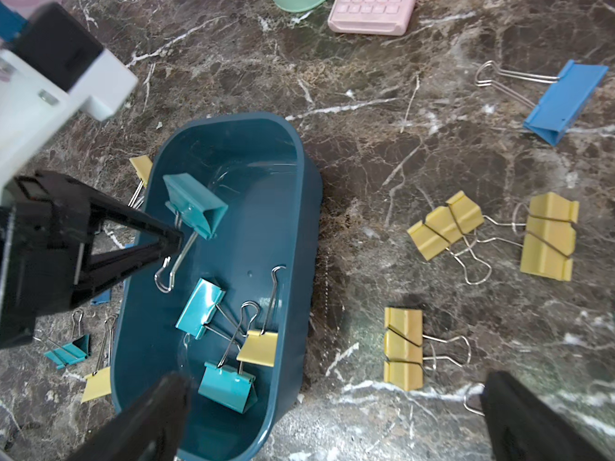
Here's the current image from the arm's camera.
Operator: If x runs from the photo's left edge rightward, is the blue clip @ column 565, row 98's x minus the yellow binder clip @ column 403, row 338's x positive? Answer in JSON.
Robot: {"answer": "yes"}
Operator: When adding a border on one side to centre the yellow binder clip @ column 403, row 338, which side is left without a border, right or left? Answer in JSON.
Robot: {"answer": "left"}
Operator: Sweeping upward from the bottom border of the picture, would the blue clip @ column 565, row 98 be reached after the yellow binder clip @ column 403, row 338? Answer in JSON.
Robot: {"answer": "yes"}
